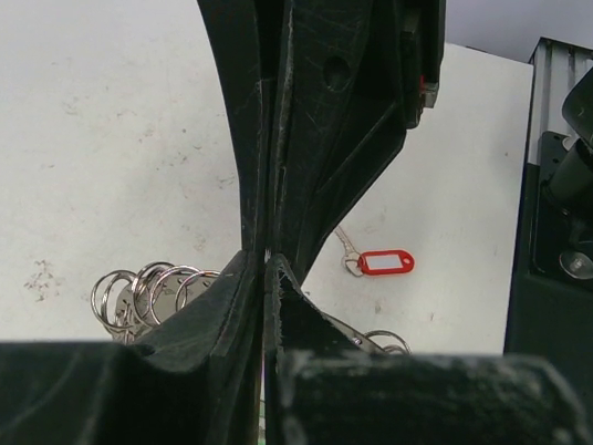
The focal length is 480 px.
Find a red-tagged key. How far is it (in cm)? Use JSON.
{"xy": [391, 261], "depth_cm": 40.5}
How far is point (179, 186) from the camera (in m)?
0.448
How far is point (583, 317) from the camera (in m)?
0.382
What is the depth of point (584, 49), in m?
0.634
